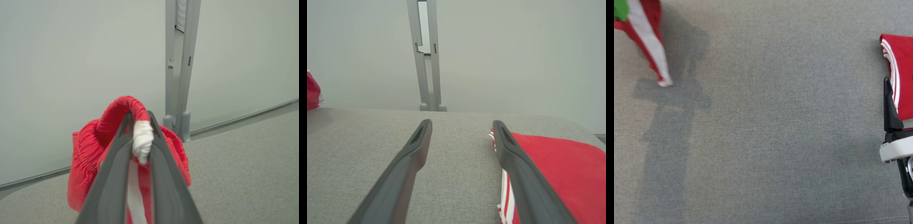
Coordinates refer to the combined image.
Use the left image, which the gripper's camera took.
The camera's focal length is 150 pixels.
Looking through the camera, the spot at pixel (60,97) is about 465 mm away.
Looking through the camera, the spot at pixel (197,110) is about 699 mm away.
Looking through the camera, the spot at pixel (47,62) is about 390 mm away.
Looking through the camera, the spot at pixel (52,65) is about 400 mm away.
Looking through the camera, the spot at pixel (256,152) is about 410 mm away.
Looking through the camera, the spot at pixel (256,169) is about 368 mm away.
